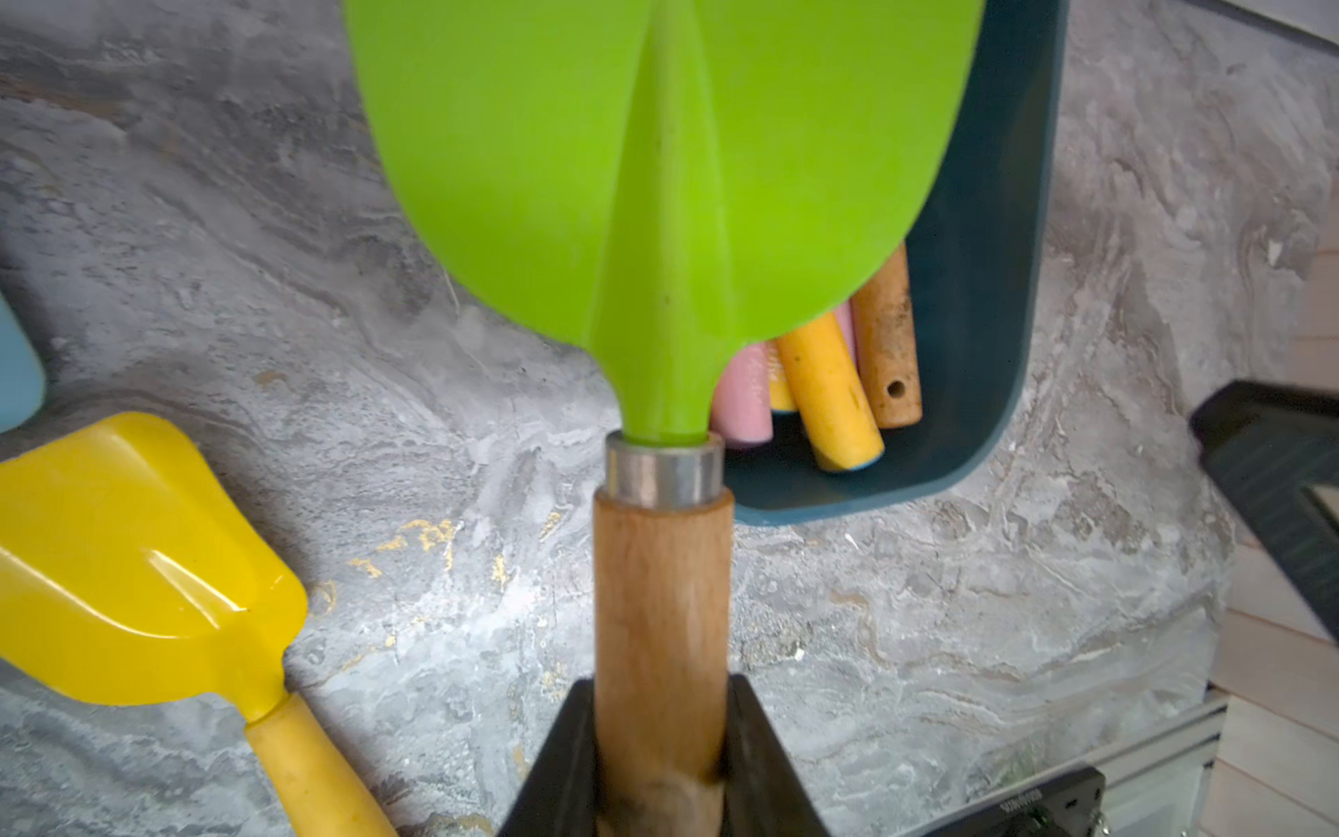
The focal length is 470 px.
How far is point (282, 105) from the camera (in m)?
0.14
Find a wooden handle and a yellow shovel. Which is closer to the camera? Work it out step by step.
Wooden handle: pixel (662, 553), depth ≈ 6.4 cm
Yellow shovel: pixel (150, 602), depth ≈ 14.2 cm
Compare the depths: 6.4 < 14.2
Closer to the camera: wooden handle
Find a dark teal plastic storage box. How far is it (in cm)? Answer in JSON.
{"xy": [973, 239], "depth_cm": 18.5}
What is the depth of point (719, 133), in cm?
5.7
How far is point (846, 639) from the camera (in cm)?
26.7
